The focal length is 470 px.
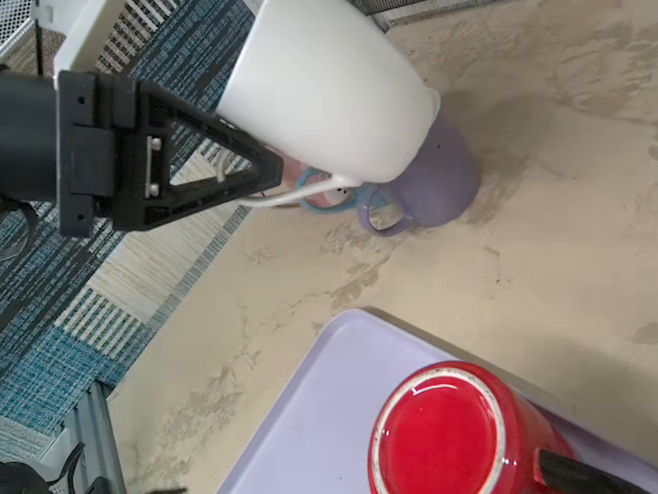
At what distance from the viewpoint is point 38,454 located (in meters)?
0.728

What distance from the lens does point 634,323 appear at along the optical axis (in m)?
0.275

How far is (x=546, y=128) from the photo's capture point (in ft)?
1.371

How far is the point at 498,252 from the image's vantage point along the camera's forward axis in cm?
37.2

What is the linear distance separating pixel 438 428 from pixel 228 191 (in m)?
0.155

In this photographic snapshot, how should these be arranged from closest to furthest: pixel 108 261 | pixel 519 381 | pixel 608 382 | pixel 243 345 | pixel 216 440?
pixel 608 382, pixel 519 381, pixel 216 440, pixel 243 345, pixel 108 261

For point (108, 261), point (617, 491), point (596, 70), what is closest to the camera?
point (617, 491)

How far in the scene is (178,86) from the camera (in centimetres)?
72.1

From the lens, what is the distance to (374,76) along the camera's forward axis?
23.8 cm

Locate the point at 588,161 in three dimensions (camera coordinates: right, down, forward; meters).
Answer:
(0.202, -0.062, 0.365)

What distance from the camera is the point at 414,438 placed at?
0.224 meters

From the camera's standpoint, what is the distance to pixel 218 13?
0.730m

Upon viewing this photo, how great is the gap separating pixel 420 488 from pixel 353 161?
0.154 m

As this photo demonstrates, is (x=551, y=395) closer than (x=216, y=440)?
Yes

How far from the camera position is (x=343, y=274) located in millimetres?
488

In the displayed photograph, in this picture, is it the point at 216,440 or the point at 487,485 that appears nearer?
the point at 487,485

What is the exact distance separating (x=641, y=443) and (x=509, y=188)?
218mm

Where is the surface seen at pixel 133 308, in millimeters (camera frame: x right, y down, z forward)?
(-311, 93, 757)

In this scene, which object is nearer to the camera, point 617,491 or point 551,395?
point 617,491

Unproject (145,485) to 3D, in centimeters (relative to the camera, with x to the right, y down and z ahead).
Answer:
(-19.4, 23.8, 50.1)

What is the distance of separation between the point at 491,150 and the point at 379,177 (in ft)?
0.736

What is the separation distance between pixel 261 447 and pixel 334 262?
18.9 cm

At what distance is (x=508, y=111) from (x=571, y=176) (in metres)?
0.123
